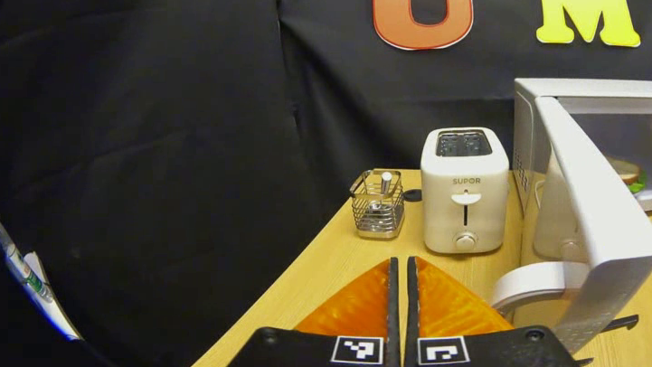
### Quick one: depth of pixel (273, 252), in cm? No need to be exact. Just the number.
82

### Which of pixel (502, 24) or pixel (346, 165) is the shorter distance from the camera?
pixel (502, 24)

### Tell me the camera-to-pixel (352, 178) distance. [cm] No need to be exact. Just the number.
83

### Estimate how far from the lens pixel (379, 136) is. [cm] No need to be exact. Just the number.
75

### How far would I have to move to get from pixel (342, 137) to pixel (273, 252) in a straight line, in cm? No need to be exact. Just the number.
43

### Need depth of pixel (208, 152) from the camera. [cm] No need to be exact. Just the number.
66

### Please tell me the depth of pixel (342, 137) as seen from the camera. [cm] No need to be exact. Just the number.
79

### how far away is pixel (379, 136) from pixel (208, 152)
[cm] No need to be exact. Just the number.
45

